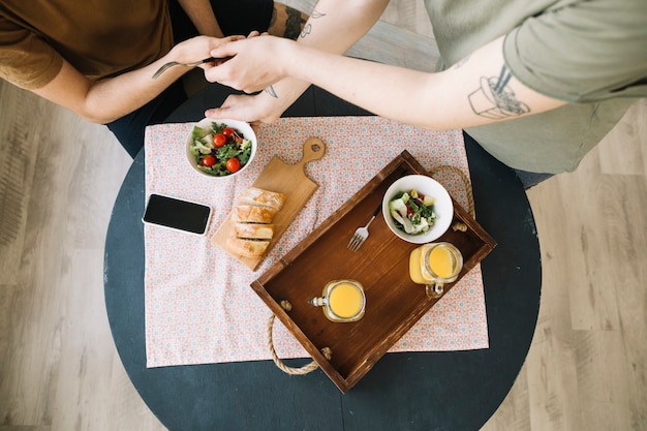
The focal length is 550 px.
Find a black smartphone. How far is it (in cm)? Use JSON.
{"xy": [177, 214], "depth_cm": 111.7}
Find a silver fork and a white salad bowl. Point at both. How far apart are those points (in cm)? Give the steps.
Silver fork: at (181, 64), depth ≈ 113.5 cm
White salad bowl: at (427, 191), depth ≈ 108.9 cm
Offset across the image ≈ 56.1 cm
Depth offset = 113.5 - 108.9 = 4.6 cm
Straight-line distance = √(offset across the image² + depth offset²) = √(56.1² + 4.6²) = 56.3 cm
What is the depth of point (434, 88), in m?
0.88
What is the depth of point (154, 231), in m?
1.11
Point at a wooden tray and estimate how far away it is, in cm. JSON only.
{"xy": [365, 269], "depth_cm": 111.1}
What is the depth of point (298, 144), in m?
1.17
